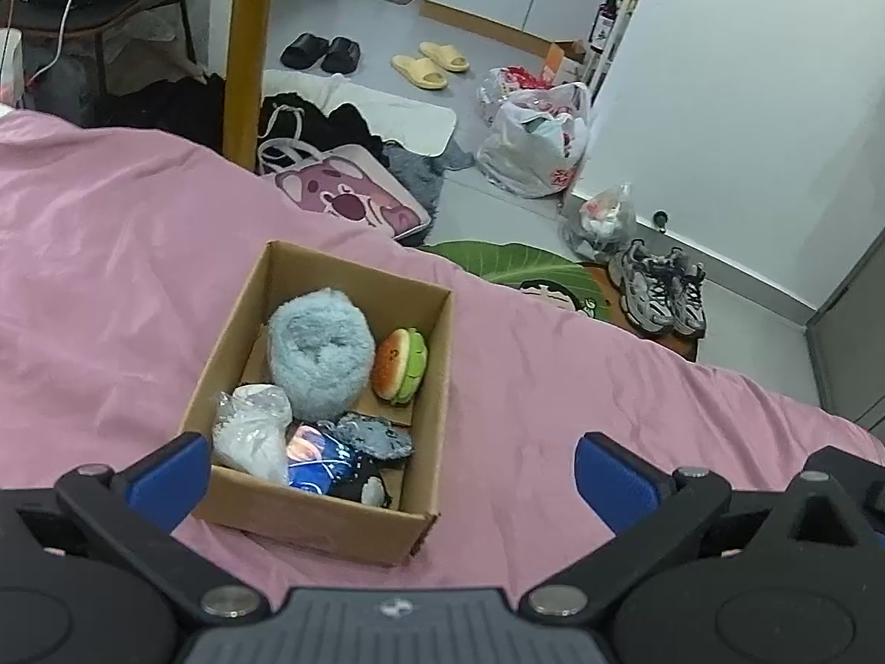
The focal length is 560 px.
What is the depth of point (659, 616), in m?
0.05
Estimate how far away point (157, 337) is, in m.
0.44
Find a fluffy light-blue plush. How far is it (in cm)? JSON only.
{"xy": [318, 354], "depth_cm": 39.1}
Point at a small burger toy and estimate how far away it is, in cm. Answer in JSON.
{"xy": [397, 366], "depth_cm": 41.6}
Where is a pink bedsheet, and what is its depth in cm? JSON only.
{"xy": [24, 290], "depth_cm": 43.1}
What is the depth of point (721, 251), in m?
1.38
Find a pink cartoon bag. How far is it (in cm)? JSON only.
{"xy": [348, 187], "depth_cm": 117.8}
